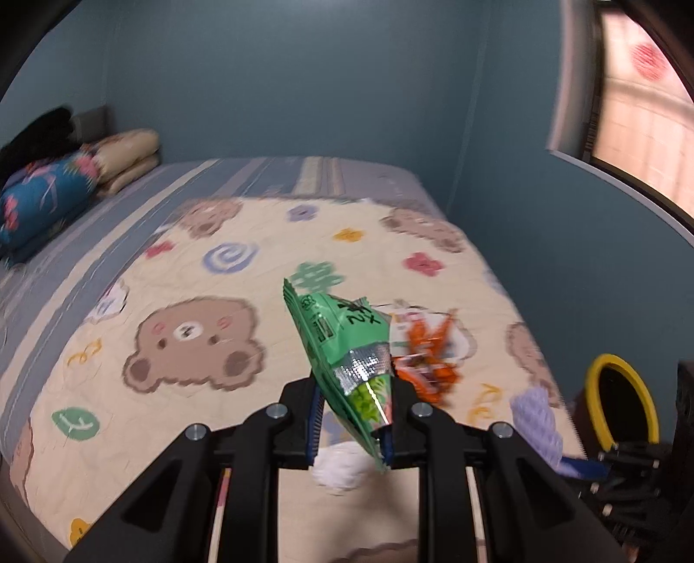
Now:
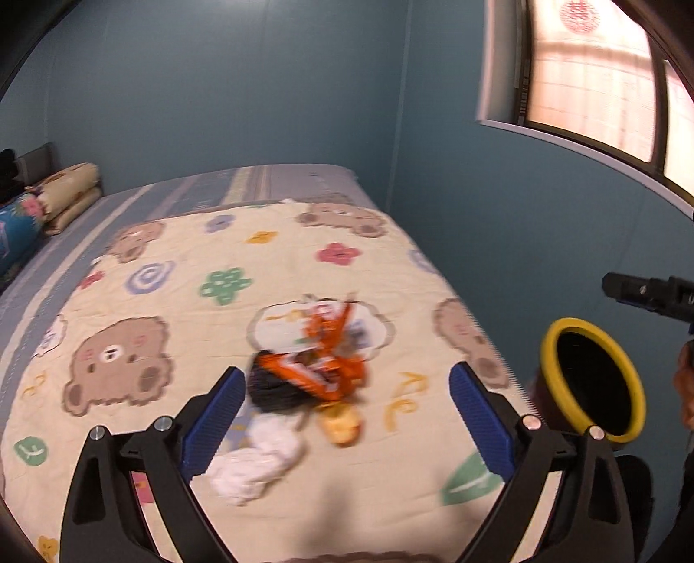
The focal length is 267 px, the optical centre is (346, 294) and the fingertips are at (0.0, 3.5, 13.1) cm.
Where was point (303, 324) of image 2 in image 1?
[400, 328]
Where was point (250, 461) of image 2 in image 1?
[355, 453]
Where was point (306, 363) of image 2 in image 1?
[414, 367]
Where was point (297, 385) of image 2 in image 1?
[410, 386]
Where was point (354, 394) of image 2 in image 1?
[443, 398]
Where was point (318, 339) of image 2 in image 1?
[426, 346]
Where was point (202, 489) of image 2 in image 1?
[299, 480]
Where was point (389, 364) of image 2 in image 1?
[471, 375]
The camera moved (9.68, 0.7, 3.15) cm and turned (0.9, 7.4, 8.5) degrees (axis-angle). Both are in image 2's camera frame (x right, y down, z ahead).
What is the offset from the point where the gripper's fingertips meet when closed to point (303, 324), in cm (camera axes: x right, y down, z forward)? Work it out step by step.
Same point in image 1: (400, 328)
Lens distortion: small
Corrected for the turn = (400, 328) rotated by (-0.9, -7.4, -8.5) degrees = (370, 326)
Disparity in x = 370 - 303 = 67 px
Pixels from centre = 370 - 346 = 24 px
Depth = (focal length · move right - pixels from centre · move ahead) / disparity = (267 · 9.68 - 24 · 3.15) / 67 = (2584.56 - 75.6) / 67 = 2508.96 / 67 = 37.4 cm
Right of the camera = (x - centre x) · depth / focal length = (303 - 346) · 37.4 / 267 = -6.0 cm
Down from the camera = (y - centre y) · depth / focal length = (324 - 294) · 37.4 / 267 = 4.2 cm
Offset = (right, down, depth) - fingertips = (-6.0, 4.2, 37.4) - (0.0, 3.5, 13.1) = (-6.0, 0.7, 24.3) cm
Is that point where the fingertips would close? no
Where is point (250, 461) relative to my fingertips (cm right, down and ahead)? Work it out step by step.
Same point in image 1: (355, 453)
Lens distortion: too large to triangulate
Depth by eye ≈ 20.6 cm
Right of the camera ≈ -9.2 cm
Down from the camera ≈ 16.0 cm
Offset = (right, down, depth) - fingertips = (-9.2, 16.0, 20.6) - (0.0, 3.5, 13.1) = (-9.2, 12.5, 7.5) cm
Is that point where the fingertips would close? no
